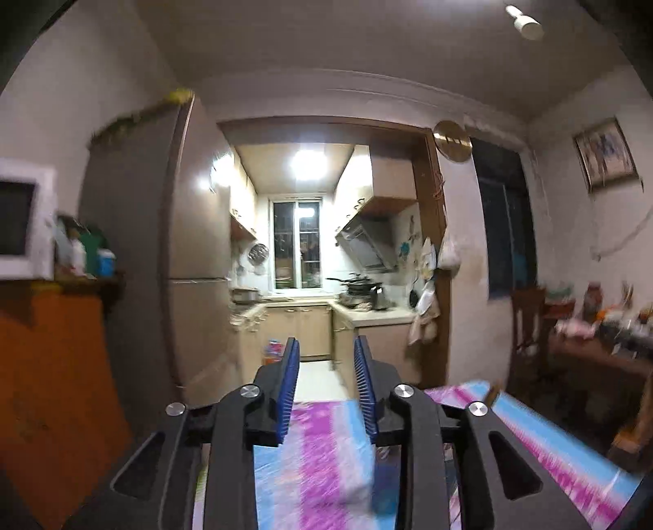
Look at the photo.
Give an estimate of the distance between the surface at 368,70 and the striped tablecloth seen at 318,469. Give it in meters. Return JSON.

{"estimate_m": 2.13}

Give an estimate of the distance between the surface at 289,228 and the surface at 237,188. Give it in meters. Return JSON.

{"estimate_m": 1.39}

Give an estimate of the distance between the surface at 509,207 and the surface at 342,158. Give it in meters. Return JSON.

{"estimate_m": 1.76}

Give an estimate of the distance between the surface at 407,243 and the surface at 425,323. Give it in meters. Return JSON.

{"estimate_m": 0.80}

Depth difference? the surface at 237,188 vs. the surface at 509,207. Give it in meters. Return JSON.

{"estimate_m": 0.64}

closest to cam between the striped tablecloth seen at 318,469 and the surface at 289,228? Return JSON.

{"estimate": "striped tablecloth seen at 318,469"}

